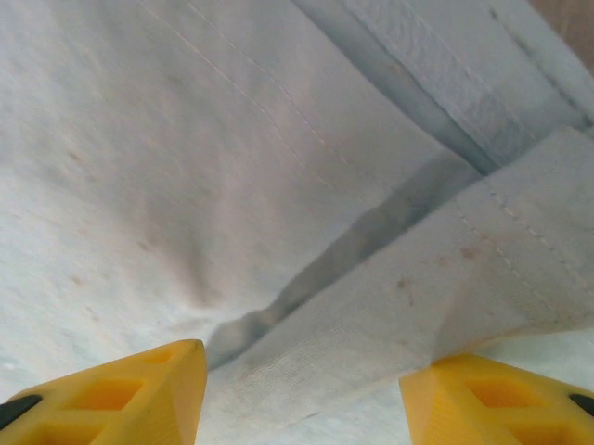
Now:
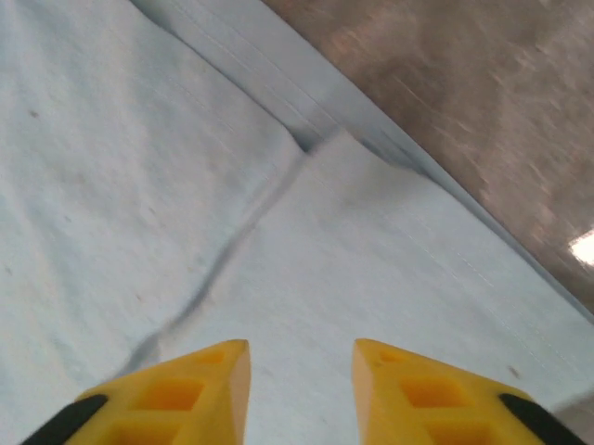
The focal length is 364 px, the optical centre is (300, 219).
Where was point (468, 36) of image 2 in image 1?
out of view
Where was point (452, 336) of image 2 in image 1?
[539, 336]
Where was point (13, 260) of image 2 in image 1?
out of view
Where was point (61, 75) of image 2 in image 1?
out of view
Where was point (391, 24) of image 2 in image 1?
out of view
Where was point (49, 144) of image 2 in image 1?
out of view
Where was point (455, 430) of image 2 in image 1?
on the gripper
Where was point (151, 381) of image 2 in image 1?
on the gripper
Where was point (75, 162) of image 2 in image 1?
out of view
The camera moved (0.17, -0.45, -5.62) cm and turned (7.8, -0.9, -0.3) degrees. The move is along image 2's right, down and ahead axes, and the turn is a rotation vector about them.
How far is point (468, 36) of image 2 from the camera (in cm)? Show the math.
Same point in image 1: out of view, so can't triangulate
Depth by eye ≈ 10.8 cm
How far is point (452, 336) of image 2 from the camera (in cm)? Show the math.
Same point in image 1: (539, 336)
Lens distortion: small
Without the rotation = (539, 336) rotated by (-7.8, 0.9, 0.3) degrees = (560, 397)
Parallax in x = 560 - 452 = 108 px
Pixels from centre = 560 - 300 = 260 px
Depth = (focal length × move right - pixels from centre × move ahead) / parallax = (364 × 0.17 - 260 × (-5.62)) / 108 = (61.88 - (-1461.2)) / 108 = 1523.08 / 108 = 14.1 cm
